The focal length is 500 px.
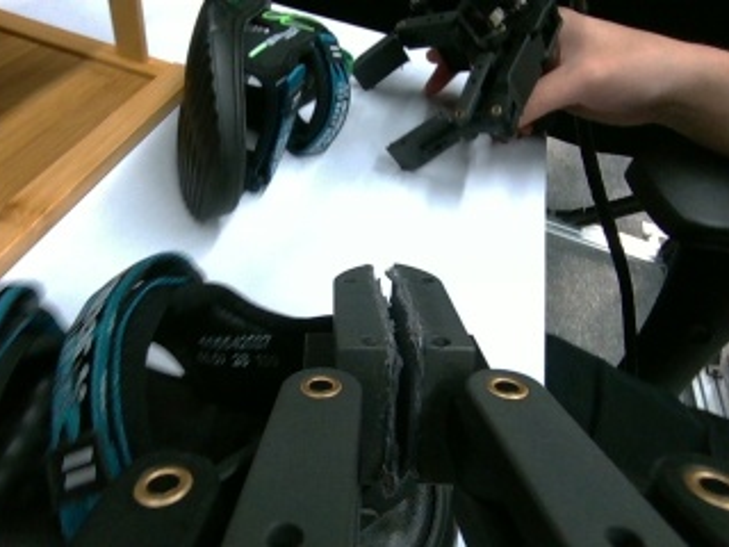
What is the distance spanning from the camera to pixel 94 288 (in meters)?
0.216

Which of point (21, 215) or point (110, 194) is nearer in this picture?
point (21, 215)

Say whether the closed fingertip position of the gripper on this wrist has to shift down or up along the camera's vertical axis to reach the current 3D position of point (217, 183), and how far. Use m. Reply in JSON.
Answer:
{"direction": "up", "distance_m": 0.049}

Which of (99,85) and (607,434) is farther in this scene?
(607,434)

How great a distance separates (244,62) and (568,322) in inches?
45.33

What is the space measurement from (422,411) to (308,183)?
0.227 metres

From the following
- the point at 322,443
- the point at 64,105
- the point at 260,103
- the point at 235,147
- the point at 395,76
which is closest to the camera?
the point at 322,443

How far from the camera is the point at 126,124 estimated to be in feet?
0.919

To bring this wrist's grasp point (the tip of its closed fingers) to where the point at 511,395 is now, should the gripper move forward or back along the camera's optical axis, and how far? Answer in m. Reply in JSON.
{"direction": "back", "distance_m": 0.042}

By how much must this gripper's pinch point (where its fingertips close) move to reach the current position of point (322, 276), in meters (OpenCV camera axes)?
(-0.025, -0.006, 0.135)

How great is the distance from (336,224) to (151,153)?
0.381 ft

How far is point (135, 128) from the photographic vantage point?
280 millimetres

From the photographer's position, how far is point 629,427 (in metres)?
0.354

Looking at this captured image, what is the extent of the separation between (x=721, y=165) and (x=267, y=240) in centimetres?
32.1

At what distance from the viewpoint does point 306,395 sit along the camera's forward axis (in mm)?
71

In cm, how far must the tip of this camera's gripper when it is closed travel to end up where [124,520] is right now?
7.3

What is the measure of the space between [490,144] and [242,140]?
0.684ft

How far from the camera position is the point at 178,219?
0.832 feet

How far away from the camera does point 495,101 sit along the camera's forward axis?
0.280 meters

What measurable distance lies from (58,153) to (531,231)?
0.904 feet

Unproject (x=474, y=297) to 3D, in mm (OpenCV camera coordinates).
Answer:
(57, 12, 262)

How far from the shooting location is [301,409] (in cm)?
6.8

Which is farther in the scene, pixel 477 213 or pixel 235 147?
pixel 477 213

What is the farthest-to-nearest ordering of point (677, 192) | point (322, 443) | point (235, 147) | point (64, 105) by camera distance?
point (677, 192), point (64, 105), point (235, 147), point (322, 443)

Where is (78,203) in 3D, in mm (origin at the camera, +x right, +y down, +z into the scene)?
(-147, -36, 246)

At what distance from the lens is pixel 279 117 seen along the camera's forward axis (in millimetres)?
241

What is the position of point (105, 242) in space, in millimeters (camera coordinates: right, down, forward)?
(-126, -15, 234)
